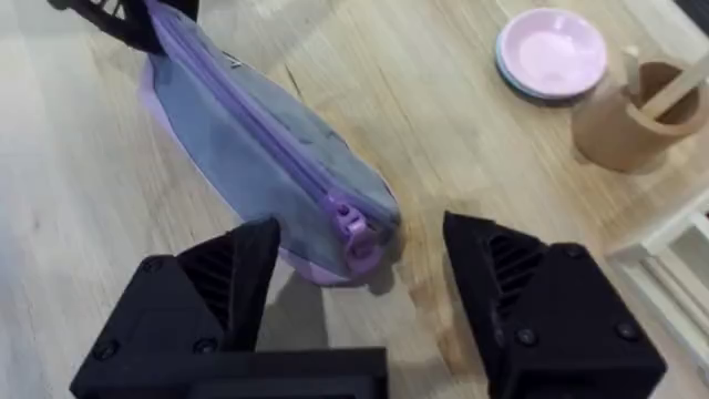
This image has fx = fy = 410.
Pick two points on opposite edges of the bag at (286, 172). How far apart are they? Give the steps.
True span: about 17.8 cm
Opposite edges: (163, 55), (379, 261)
Span in the image = sqrt((379 - 163)^2 + (261 - 55)^2) = 298 px
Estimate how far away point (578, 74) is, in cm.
30.6
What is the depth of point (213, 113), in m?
0.21
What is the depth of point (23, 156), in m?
0.30
